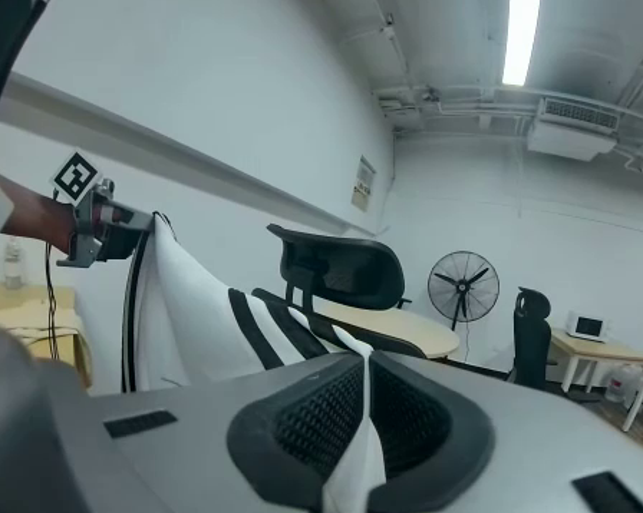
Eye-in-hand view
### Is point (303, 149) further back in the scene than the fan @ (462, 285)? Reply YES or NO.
NO

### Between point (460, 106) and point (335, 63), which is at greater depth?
Point (460, 106)

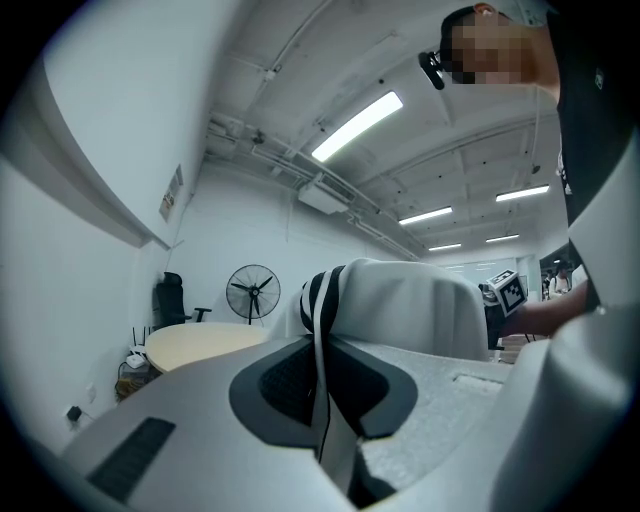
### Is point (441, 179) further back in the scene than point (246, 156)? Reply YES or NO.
YES

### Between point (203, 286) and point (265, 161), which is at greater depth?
Point (265, 161)

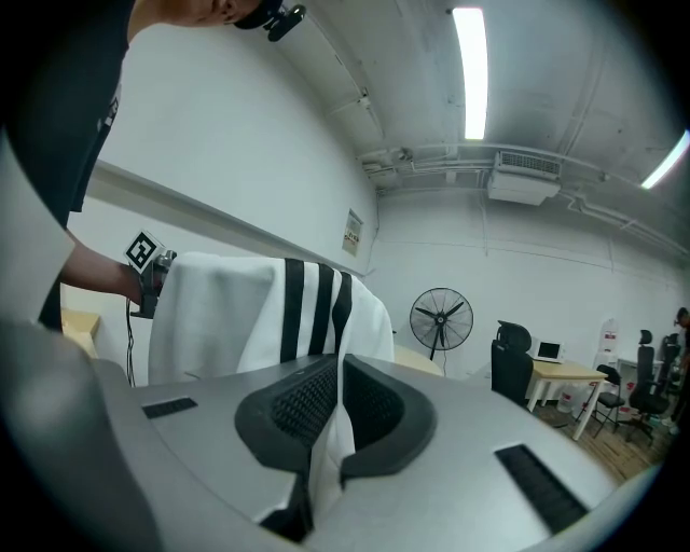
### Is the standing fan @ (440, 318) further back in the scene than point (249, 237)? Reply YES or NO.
YES

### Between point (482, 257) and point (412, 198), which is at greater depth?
Point (412, 198)

